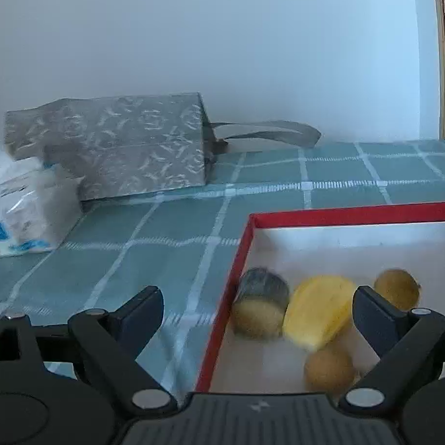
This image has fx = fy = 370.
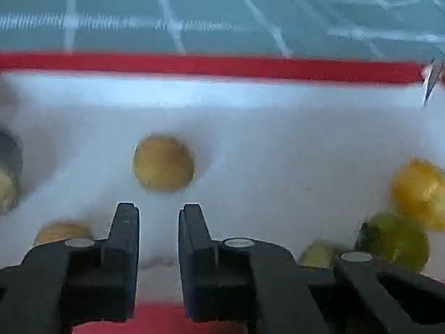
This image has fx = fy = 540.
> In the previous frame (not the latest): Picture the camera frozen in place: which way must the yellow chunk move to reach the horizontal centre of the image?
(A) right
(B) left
B
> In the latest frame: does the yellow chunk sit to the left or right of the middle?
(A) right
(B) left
A
